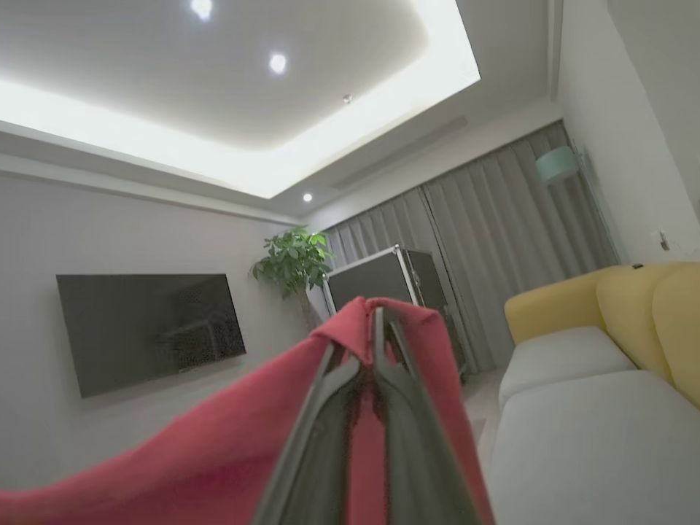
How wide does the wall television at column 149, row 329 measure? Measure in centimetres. 70 cm
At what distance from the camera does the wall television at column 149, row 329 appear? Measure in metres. 2.34 m
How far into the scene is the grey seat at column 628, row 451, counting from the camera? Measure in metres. 0.77 m
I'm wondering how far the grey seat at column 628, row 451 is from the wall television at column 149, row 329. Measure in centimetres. 253 cm
